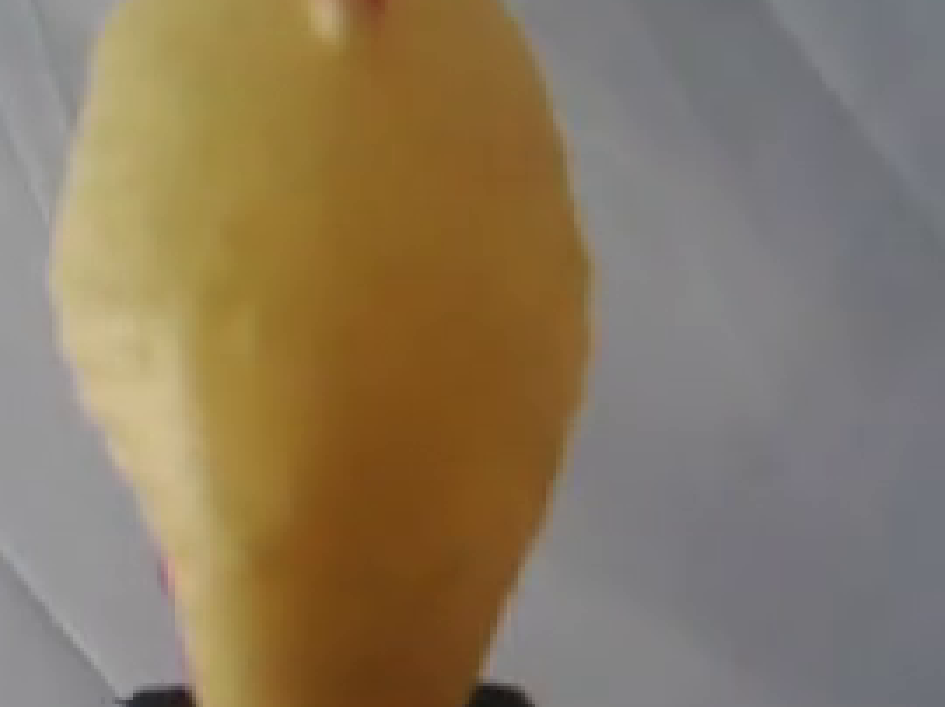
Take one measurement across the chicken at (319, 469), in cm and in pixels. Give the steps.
Physical size ≈ 2.7 cm
Edge pixels: (136, 497), (569, 433)
Size in the image = √((569 − 136)² + (497 − 433)²) = 438 px
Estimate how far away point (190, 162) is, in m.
0.099
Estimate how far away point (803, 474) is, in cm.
48.4
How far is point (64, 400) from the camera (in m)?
0.545
